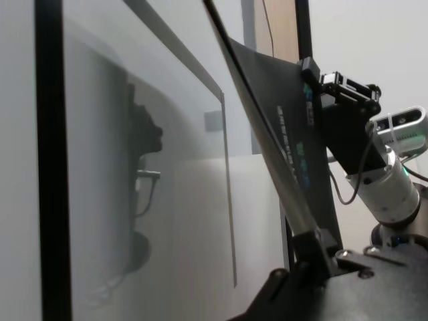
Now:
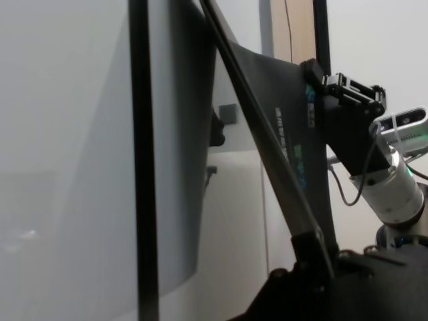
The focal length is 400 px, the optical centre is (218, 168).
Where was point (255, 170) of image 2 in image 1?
[220, 177]
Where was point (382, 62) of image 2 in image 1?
[365, 65]
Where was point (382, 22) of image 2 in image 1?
[365, 26]
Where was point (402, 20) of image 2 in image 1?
[384, 23]
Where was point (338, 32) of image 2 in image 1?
[322, 36]
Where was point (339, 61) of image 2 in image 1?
[323, 65]
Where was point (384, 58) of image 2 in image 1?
[368, 61]
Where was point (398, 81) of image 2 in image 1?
[382, 84]
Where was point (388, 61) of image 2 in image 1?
[371, 64]
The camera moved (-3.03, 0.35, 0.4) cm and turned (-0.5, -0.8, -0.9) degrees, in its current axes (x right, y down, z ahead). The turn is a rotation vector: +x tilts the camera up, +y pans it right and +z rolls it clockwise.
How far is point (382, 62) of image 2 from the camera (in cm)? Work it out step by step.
Same point in image 1: (365, 65)
Lens distortion: small
Without the rotation = (365, 65) rotated by (0.5, 0.8, 0.9) degrees = (373, 63)
Disparity in x = 373 - 382 = -9 px, too small to triangulate
Estimated depth ≈ 168.4 cm
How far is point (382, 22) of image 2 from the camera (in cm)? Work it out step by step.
Same point in image 1: (365, 26)
Lens distortion: small
Without the rotation = (365, 26) rotated by (0.5, 0.8, 0.9) degrees = (374, 24)
Disparity in x = 374 - 382 = -8 px, too small to triangulate
Estimated depth ≈ 169.7 cm
